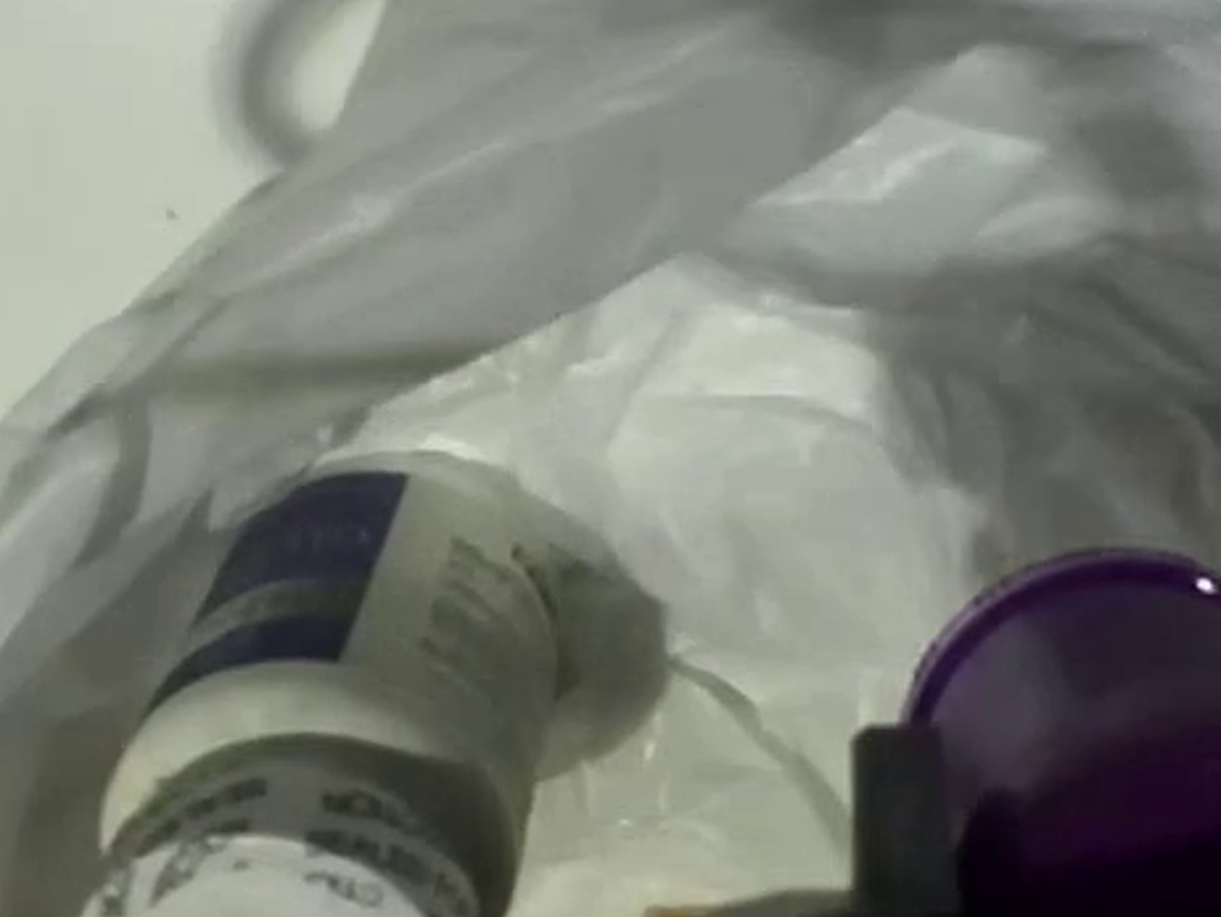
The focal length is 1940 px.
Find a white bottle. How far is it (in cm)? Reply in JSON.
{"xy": [321, 783], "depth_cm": 20.1}
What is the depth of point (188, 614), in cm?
25.8
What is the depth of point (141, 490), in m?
0.200
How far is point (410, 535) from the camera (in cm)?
24.5
